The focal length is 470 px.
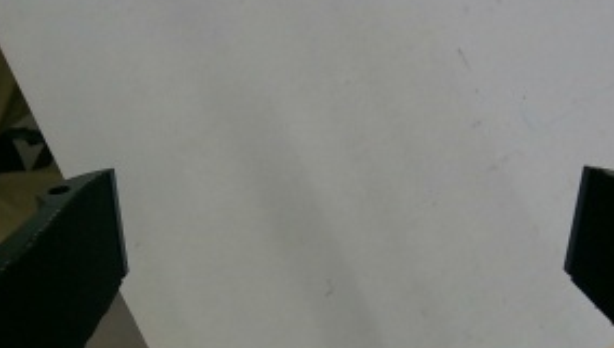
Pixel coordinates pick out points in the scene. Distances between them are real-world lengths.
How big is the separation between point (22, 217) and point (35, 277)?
14.86 inches

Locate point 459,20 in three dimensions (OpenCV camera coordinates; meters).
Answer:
(0.093, -0.094, 0.286)

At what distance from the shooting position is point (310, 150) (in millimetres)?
272

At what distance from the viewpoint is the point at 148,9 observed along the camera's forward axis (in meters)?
0.28

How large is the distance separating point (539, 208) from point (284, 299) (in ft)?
0.51

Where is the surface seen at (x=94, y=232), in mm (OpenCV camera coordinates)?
(-40, 11, 88)

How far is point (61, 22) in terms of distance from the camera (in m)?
0.27

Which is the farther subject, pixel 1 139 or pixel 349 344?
pixel 1 139

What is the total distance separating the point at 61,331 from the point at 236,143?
198mm

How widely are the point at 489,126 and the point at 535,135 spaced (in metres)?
0.03

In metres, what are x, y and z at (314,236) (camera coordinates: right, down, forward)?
(0.004, 0.035, 0.267)

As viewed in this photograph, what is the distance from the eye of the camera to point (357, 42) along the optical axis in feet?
0.92

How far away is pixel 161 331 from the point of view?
257 millimetres

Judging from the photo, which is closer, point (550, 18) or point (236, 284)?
point (236, 284)

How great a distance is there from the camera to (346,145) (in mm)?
274

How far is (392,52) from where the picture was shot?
28.1 centimetres

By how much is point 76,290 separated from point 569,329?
0.900 ft

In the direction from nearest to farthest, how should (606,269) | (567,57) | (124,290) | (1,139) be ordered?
(606,269), (124,290), (567,57), (1,139)

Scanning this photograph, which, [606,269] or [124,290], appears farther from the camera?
[124,290]

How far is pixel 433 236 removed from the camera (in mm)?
271

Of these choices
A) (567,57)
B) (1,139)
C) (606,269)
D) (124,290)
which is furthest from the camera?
(1,139)

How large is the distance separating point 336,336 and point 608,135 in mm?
200

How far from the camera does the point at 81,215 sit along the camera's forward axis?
0.08 m
